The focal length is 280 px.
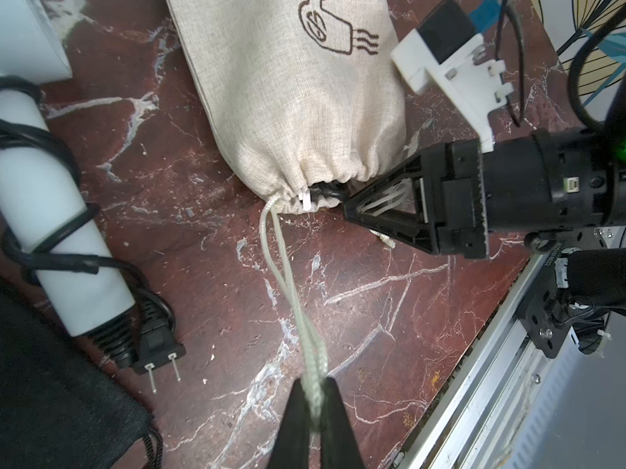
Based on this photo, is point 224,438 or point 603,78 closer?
point 224,438

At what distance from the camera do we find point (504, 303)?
33.1 centimetres

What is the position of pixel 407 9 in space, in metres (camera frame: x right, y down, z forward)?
(0.106, -0.239, 0.315)

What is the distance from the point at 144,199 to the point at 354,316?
187 millimetres

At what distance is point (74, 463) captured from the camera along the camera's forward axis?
0.165 metres

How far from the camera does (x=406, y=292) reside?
0.276m

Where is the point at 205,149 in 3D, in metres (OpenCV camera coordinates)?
(-0.083, -0.061, 0.217)

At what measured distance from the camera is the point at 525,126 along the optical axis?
37.8 cm

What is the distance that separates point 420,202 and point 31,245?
22.1 centimetres

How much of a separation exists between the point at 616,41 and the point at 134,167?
26.60 inches

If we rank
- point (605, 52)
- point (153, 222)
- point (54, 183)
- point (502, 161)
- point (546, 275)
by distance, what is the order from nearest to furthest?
point (54, 183) → point (502, 161) → point (153, 222) → point (546, 275) → point (605, 52)

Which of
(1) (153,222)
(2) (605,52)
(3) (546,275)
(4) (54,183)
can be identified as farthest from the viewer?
(2) (605,52)

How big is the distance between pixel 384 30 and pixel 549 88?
0.371 metres

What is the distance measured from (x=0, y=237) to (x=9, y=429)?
10.1 centimetres

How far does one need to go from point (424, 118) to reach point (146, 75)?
0.266 metres

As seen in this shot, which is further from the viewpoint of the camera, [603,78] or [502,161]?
[603,78]

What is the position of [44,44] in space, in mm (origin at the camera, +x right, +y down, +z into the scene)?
(-140, -93, 146)

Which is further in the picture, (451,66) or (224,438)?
(224,438)

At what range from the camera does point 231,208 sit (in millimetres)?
220

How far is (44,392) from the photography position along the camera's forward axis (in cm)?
16.5

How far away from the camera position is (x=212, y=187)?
0.216m

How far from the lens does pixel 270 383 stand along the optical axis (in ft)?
0.719

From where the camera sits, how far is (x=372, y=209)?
22.3 cm
